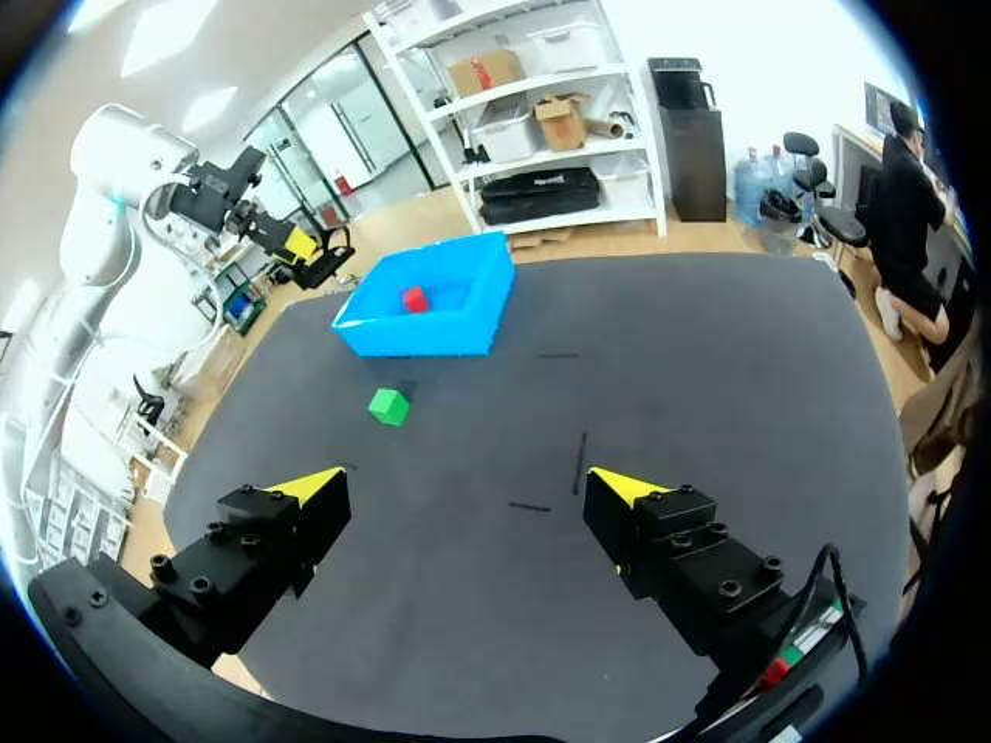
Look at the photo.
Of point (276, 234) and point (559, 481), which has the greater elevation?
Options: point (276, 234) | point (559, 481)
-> point (276, 234)
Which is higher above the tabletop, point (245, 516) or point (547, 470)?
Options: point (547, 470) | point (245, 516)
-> point (245, 516)
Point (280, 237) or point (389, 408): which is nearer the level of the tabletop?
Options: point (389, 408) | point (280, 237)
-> point (389, 408)
